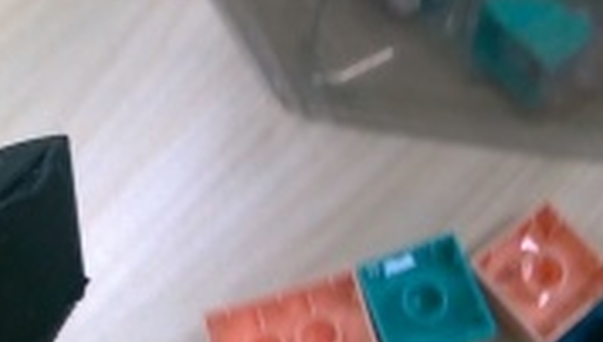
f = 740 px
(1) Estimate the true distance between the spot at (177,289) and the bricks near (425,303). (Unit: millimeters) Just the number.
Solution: 83
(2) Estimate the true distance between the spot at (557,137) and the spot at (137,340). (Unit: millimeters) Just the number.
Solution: 154
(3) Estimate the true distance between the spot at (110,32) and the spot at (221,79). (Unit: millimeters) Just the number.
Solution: 52
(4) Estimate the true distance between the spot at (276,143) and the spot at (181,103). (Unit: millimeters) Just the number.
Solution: 40
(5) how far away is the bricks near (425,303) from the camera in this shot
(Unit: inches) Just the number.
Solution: 8.8
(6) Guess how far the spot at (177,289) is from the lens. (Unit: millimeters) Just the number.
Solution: 249
